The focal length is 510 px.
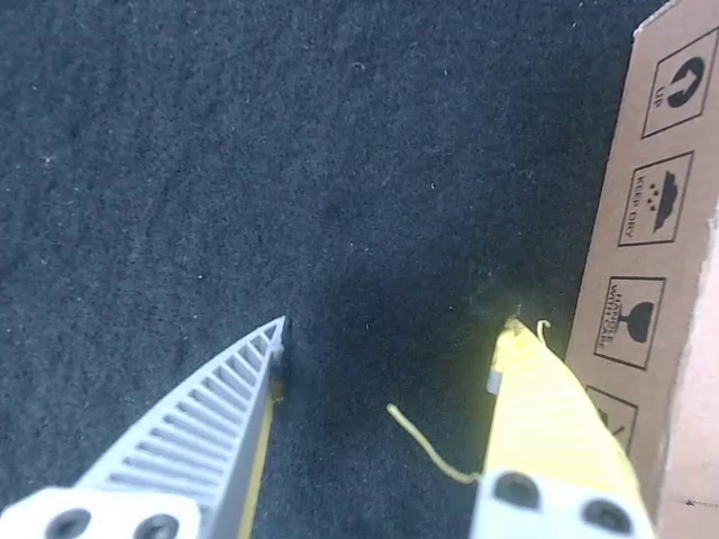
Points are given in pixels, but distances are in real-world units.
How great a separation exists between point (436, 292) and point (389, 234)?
0.076 feet

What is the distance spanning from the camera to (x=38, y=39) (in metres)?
0.15

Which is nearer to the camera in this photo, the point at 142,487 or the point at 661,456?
the point at 142,487

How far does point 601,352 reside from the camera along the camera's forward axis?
5.42 inches

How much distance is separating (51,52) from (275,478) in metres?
0.14

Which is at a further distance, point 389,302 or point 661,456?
point 389,302

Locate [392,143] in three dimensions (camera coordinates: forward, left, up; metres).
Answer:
(0.157, -0.014, 0.037)

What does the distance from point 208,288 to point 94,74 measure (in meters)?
0.07

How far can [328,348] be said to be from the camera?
15.5 centimetres

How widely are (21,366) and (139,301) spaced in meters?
0.04

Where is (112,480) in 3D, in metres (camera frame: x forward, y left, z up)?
(0.080, 0.036, -0.034)

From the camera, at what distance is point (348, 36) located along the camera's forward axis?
15.6 cm

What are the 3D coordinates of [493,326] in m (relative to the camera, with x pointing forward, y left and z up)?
(0.158, -0.046, -0.020)

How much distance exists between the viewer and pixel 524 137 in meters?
0.16

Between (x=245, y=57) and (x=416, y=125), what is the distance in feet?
0.18

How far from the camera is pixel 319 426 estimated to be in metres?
0.15

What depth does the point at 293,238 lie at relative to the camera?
155 mm

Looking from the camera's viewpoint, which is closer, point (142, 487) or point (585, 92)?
point (142, 487)

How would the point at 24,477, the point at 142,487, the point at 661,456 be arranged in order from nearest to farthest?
the point at 142,487 < the point at 661,456 < the point at 24,477

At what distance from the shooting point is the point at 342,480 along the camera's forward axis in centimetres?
15.5

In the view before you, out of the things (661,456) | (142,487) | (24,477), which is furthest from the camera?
(24,477)

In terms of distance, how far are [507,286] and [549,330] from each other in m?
0.02

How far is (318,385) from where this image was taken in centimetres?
15.5
